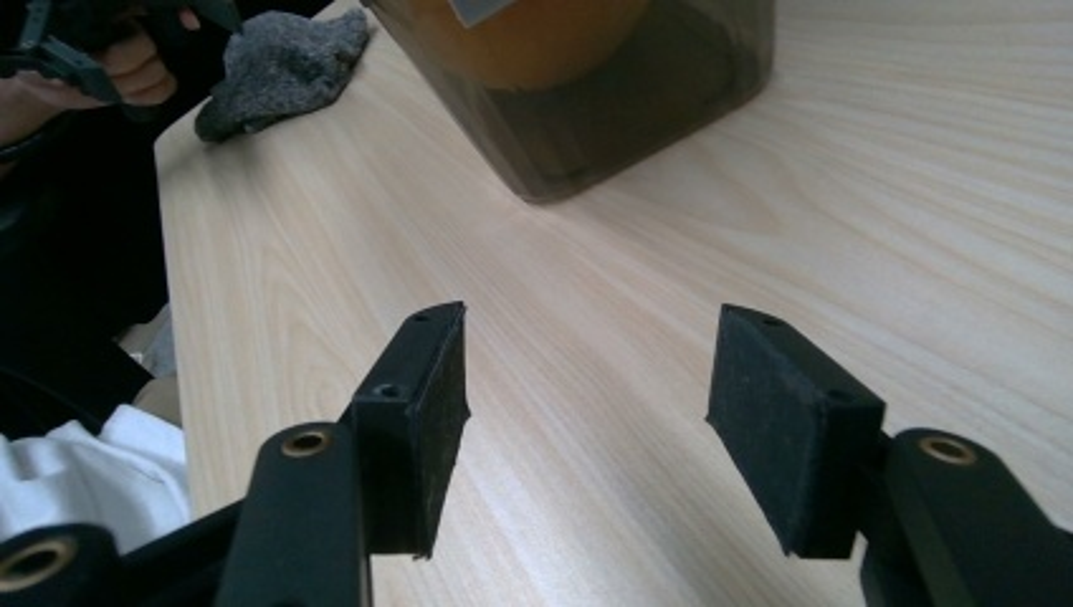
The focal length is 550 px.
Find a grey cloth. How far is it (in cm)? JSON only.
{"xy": [292, 56], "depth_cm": 42.2}
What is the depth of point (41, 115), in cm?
43.1
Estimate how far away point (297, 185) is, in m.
0.36
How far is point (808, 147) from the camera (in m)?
0.20
